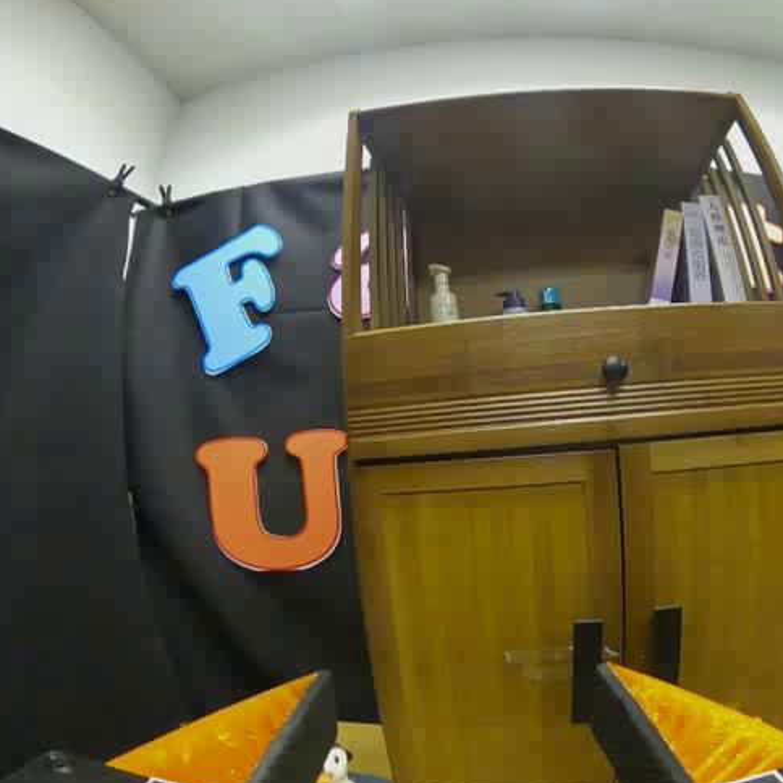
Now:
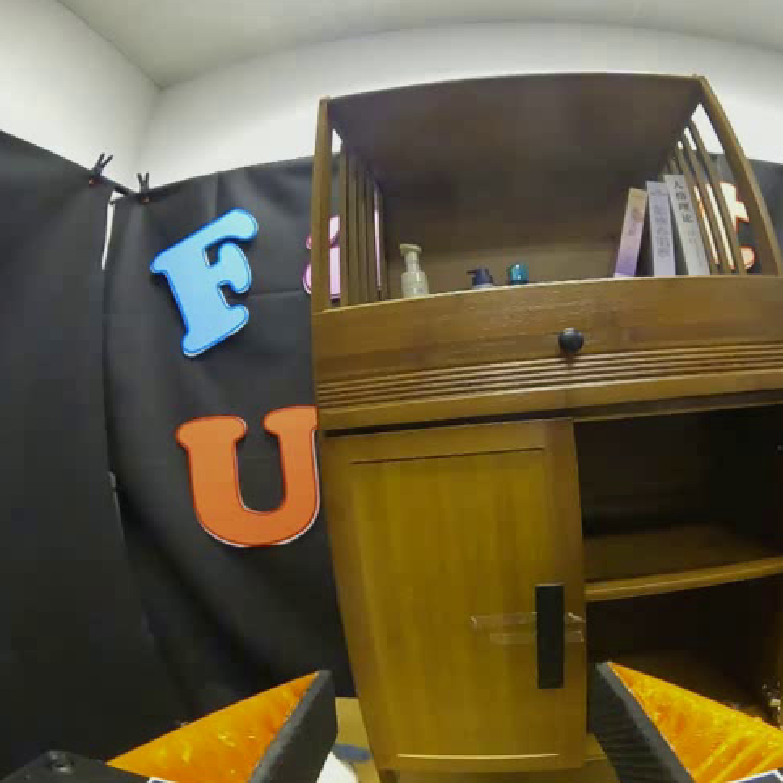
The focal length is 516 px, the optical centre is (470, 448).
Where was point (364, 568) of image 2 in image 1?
[394, 602]
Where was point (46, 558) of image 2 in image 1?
[59, 578]
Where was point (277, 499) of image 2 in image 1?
[298, 523]
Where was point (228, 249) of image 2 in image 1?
[252, 266]
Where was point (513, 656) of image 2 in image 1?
[546, 690]
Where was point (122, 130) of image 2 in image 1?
[143, 140]
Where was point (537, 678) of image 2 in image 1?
[571, 713]
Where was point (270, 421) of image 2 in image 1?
[292, 443]
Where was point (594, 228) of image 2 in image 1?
[625, 250]
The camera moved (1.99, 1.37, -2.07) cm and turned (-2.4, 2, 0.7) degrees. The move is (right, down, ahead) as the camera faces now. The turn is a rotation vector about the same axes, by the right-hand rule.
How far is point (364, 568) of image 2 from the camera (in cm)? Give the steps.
In image 1: (394, 602)
Lens distortion: too large to triangulate
Depth by eye: about 54.7 cm
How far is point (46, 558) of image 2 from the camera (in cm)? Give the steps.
In image 1: (59, 578)
Lens distortion: too large to triangulate
Depth by eye: about 65.0 cm
